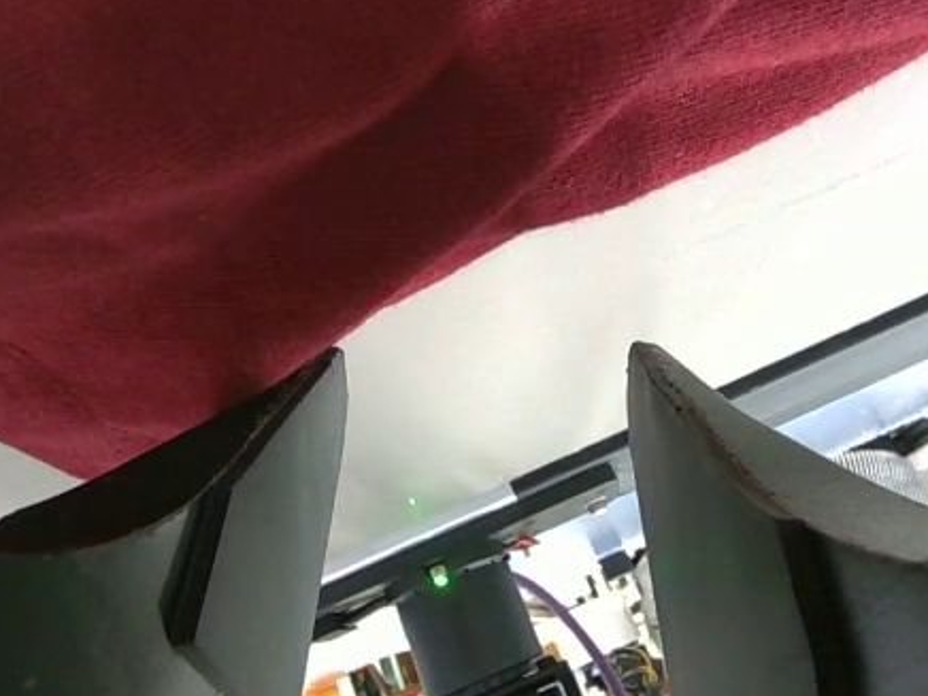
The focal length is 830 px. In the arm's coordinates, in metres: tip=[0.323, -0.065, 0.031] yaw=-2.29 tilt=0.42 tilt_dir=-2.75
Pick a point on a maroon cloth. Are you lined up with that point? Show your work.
Maroon cloth: pixel (322, 3)
Going straight down, the gripper lands at: (441, 289)
Offset right in the image ≈ -0.012 m
Offset up in the image ≈ 0.082 m
Image right, in the arm's axes = (cos(yaw), sin(yaw)) = (cos(-2.29), sin(-2.29)) = (-0.659, -0.752)
Image up, in the arm's axes = (-sin(yaw), cos(yaw)) = (0.752, -0.659)
Move = offset right * image right + offset up * image up = -0.012 * (-0.659, -0.752) + 0.082 * (0.752, -0.659) = (0.070, -0.045) m
New position = tip + move = (0.323, -0.065) + (0.070, -0.045) = (0.393, -0.110) m
Length of the move = sqrt(0.070^2 + (-0.045)^2) = 0.083 m
Lined up (within 0.02 m)? 0.083 >= 0.02, so no
